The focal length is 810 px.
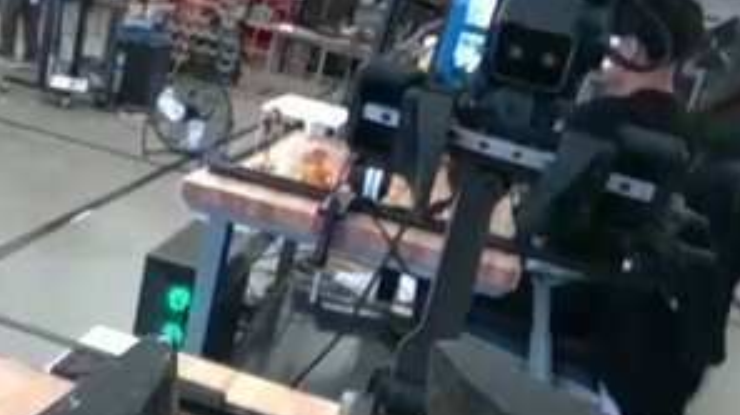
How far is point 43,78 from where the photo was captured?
5437mm

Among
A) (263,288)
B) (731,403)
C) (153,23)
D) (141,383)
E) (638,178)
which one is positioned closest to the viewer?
(141,383)

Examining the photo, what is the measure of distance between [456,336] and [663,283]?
1275 millimetres

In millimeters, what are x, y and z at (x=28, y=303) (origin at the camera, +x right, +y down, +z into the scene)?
(-1271, 358, 2853)

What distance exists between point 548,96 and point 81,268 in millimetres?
3109

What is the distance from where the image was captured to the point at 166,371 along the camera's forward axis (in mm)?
91

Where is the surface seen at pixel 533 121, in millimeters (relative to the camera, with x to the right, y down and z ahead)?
(91, -49, 491)

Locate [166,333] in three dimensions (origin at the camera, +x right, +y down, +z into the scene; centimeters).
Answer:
(-61.6, 38.1, 237.2)

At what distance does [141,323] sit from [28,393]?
1.910 m

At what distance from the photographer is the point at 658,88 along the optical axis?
6.807 feet

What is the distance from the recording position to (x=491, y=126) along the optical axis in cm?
49.4

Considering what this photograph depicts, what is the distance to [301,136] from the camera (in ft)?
7.840

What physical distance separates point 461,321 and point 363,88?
33.5 cm

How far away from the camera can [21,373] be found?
0.586 meters

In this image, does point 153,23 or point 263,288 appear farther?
point 153,23

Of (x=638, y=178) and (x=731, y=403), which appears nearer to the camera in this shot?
(x=638, y=178)

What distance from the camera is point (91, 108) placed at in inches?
224.24

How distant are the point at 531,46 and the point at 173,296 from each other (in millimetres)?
2028

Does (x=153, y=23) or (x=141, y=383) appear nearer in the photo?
(x=141, y=383)

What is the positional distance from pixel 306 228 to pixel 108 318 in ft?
4.706

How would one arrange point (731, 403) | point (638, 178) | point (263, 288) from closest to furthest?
point (638, 178), point (263, 288), point (731, 403)

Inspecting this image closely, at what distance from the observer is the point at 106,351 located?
0.936 meters

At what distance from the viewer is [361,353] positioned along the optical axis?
3.053 metres
